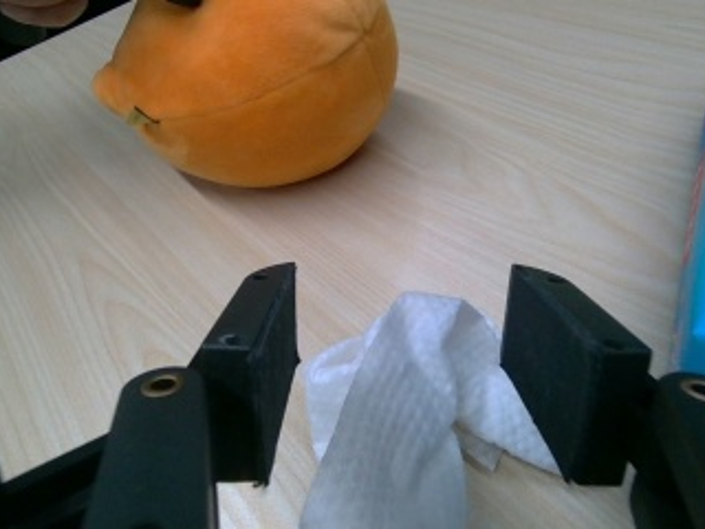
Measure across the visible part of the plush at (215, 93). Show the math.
True size ≈ 14.8 cm
Edges: (95, 93), (391, 93)
Apparent size = 391 − 95 = 296 px
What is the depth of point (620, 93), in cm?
26.3
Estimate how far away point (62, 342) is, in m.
0.224
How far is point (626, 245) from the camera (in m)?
0.198
